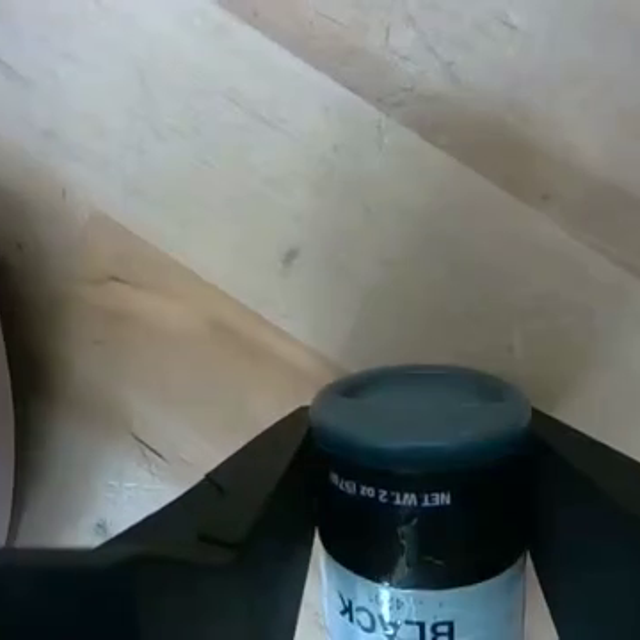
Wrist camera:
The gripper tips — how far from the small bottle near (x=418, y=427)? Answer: approx. 2.8 centimeters
